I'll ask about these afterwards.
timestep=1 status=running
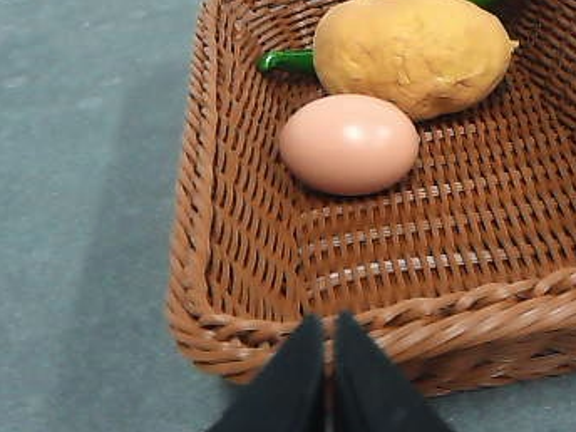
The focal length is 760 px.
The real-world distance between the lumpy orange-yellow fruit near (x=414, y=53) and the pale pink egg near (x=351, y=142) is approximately 57 millimeters.
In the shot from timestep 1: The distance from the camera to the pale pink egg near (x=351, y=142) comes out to 309 millimeters.
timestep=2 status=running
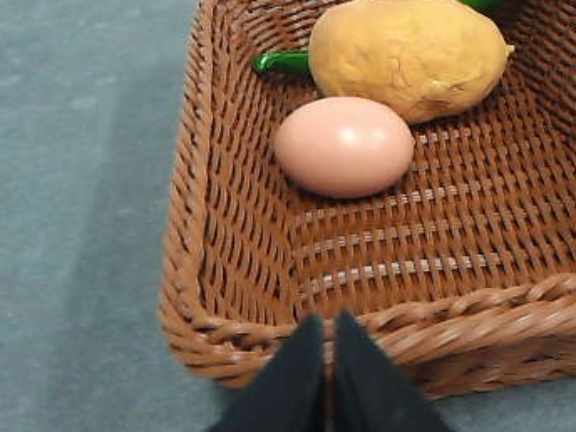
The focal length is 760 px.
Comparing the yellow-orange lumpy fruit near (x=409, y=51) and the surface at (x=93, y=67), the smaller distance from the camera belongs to the yellow-orange lumpy fruit near (x=409, y=51).
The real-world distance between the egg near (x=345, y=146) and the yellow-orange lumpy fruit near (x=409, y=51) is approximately 59 millimeters.
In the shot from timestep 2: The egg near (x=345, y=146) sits 308 millimeters from the camera.
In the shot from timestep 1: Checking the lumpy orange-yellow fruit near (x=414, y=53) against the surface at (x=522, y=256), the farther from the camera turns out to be the lumpy orange-yellow fruit near (x=414, y=53).
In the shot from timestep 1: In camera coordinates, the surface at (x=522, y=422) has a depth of 242 millimeters.
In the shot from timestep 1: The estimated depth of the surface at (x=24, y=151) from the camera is 446 millimeters.
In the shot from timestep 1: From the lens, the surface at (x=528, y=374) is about 247 millimeters away.
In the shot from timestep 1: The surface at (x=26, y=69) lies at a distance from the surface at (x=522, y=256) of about 396 millimeters.
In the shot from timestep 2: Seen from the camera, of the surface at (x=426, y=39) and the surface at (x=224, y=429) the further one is the surface at (x=426, y=39).
